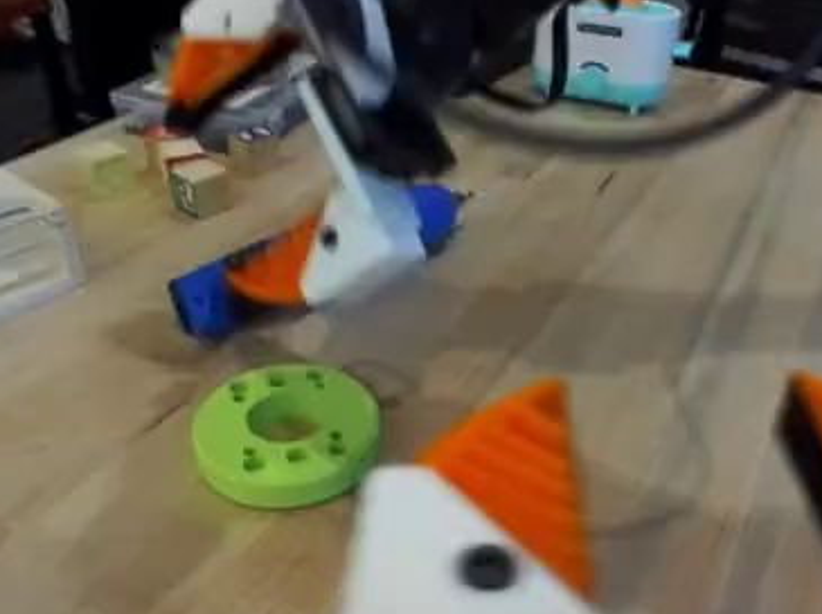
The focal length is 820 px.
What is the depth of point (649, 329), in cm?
50.5
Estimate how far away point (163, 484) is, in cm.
38.1
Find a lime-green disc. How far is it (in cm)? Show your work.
Pixel: (289, 423)
Opposite edges: (192, 436), (377, 436)
Span in the image = 377 - 192 = 185 px
Real span: about 8.5 cm
Depth = focal length * real span / span in the image = 820 * 8.5 / 185 = 37.7 cm
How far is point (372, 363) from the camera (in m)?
0.463
